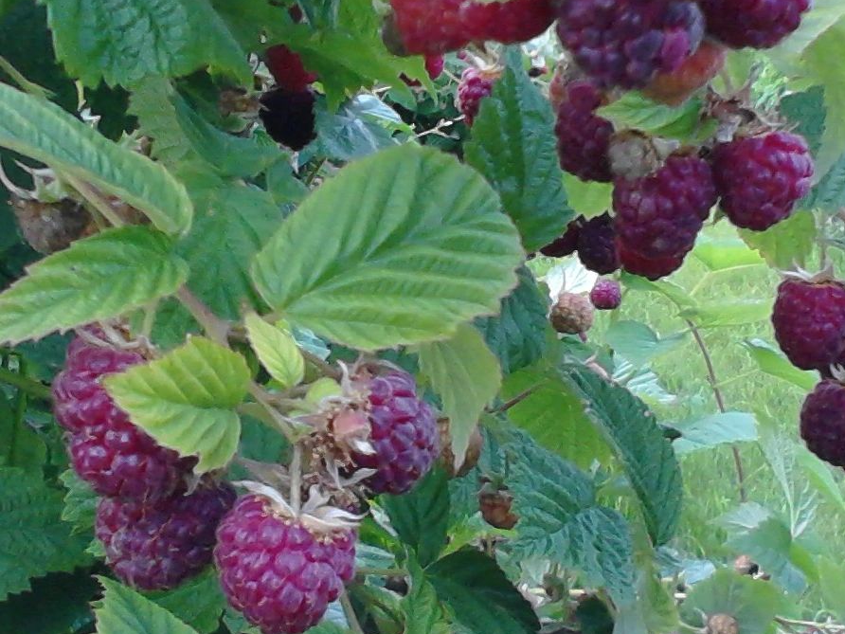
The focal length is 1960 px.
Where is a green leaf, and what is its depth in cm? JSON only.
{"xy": [390, 251], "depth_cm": 28.2}
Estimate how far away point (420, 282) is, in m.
0.28
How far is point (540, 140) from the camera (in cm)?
36.5
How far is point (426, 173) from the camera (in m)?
0.28
